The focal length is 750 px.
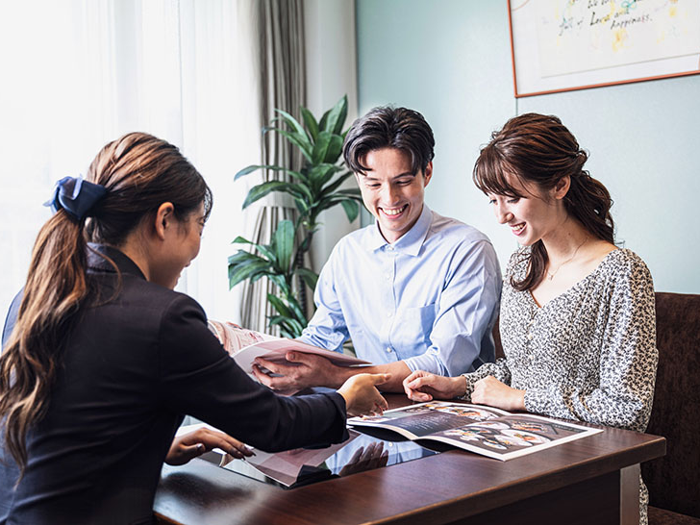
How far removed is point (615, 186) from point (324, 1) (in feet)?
5.53

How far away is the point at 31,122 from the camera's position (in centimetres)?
260

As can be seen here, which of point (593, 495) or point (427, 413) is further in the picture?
point (427, 413)

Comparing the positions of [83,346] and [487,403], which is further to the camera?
[487,403]

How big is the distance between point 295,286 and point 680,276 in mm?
1704

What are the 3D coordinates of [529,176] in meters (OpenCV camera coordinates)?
(0.39, -0.19, 1.61)

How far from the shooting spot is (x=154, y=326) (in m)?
0.99

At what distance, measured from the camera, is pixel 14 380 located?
3.34 ft

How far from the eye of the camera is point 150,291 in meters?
1.03

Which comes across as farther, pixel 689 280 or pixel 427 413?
pixel 689 280

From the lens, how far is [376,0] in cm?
355

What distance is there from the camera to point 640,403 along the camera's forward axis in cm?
144

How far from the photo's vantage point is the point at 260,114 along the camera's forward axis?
3.35 metres

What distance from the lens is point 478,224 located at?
3.11 m

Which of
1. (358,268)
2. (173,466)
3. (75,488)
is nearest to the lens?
(75,488)

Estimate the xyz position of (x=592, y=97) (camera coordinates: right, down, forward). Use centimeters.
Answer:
(88, -60, 271)

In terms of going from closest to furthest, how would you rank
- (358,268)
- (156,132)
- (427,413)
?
(427,413)
(358,268)
(156,132)

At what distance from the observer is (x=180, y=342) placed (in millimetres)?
994

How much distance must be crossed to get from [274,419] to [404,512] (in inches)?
8.9

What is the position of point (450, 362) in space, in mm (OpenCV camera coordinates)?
(254, 254, 1893)

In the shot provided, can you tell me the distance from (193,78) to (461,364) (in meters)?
1.84

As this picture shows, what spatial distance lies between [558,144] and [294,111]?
6.81ft

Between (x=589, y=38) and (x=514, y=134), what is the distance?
124cm
